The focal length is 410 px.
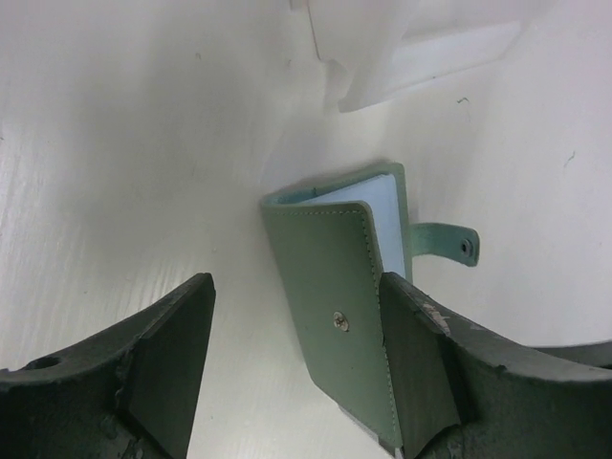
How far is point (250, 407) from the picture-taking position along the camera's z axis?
22.3 cm

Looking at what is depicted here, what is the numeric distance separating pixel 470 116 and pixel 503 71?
0.135 feet

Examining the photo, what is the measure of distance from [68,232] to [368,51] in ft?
0.459

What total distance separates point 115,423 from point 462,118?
256mm

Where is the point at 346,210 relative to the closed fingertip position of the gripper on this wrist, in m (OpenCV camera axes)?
(0.018, -0.026, 0.000)

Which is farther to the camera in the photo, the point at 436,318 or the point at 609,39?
the point at 609,39

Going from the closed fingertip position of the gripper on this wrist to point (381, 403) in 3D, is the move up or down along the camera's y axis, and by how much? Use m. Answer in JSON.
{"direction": "down", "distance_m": 0.054}

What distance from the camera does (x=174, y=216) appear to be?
0.184m

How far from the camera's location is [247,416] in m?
0.223

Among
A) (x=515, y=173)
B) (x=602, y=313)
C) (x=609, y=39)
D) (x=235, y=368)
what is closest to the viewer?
(x=235, y=368)

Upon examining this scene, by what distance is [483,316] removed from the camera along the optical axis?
0.313 meters

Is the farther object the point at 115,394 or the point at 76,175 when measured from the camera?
the point at 76,175

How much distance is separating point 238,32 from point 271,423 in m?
0.203

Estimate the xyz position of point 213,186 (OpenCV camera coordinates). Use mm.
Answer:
(-43, -20, 191)

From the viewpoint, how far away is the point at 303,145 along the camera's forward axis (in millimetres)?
210

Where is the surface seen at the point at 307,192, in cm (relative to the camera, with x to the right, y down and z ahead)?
(0.1, -1.9, 21.6)

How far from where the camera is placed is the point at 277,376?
0.228 metres

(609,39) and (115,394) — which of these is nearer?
(115,394)

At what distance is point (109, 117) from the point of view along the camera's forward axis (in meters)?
0.163

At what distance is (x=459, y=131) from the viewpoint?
264 mm

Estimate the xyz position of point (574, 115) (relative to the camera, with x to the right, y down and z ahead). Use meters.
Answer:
(0.211, -0.090, 0.325)

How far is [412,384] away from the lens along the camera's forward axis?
10.7cm

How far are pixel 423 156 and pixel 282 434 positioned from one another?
0.605 ft

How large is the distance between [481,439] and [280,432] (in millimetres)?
193

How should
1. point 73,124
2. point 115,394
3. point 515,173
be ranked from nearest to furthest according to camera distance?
point 115,394
point 73,124
point 515,173

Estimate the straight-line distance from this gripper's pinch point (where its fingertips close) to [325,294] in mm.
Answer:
35

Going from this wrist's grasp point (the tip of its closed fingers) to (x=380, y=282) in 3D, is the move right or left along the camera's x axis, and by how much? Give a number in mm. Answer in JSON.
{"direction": "right", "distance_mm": 30}
